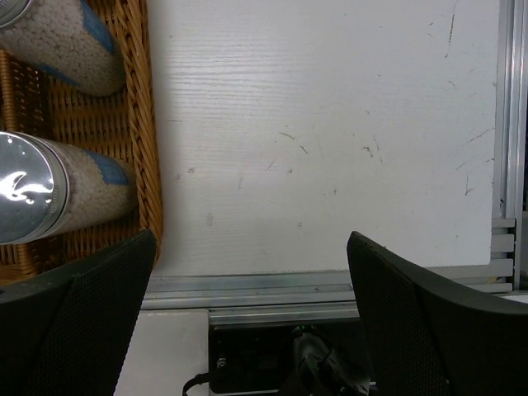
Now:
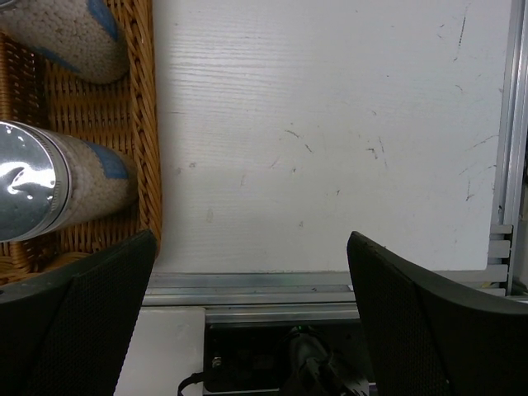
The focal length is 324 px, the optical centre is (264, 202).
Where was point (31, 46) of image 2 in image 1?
[33, 63]
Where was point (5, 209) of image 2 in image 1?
[7, 212]
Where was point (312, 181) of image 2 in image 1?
[309, 181]
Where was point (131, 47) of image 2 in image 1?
[127, 59]
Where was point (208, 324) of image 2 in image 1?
[212, 326]
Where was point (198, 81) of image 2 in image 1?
[194, 89]
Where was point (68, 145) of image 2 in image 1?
[67, 153]
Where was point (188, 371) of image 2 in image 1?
[193, 373]
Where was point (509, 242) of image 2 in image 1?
[513, 235]
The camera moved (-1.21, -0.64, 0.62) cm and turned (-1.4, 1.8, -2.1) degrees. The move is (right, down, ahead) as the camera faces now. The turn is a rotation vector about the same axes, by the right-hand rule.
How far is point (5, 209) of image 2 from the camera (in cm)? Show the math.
Match in image 1: (7, 212)
Lens distortion: small
Without the rotation = (7, 212) rotated by (1.4, -1.8, 2.1) degrees = (-10, 194)
Shift in x = -10 − 5 = -15 px
Pixels from centre = -10 − 264 = -274 px
Depth = (focal length × move right − pixels from centre × move ahead) ÷ shift = (324 × (-1.21) − (-274) × 0.62) ÷ (-15) = (-392.04 − (-169.88)) ÷ (-15) = -222.16 ÷ (-15) = 14.8 cm
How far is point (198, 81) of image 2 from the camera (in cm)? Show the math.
Match in image 1: (194, 89)
Lens distortion: small
Without the rotation = (194, 89) rotated by (1.4, -1.8, 2.1) degrees = (187, 76)
Shift in x = 187 − 198 = -11 px
Pixels from centre = 187 − 264 = -77 px
Depth = (focal length × move right − pixels from centre × move ahead) ÷ shift = (324 × (-1.21) − (-77) × 0.62) ÷ (-11) = (-392.04 − (-47.74)) ÷ (-11) = -344.3 ÷ (-11) = 31.3 cm
